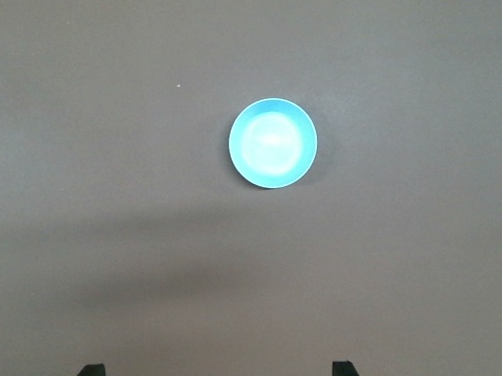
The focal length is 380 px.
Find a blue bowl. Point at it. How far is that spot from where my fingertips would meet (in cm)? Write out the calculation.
Where the fingertips would meet: at (219, 368), depth ≈ 16.4 cm
Blue bowl: at (272, 136), depth ≈ 55.8 cm
Ahead = object depth − fingertip depth = 55.8 − 16.4 = 39.4 cm
Right of the fingertips ≈ 5.1 cm
Down from the fingertips ≈ -19.5 cm
Distance = √(ahead² + right² + down²) = √(39.4² + 5.1² + (-19.5)²) = 44.3 cm
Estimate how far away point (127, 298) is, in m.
0.61
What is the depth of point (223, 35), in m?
0.54
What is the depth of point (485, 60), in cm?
53.6
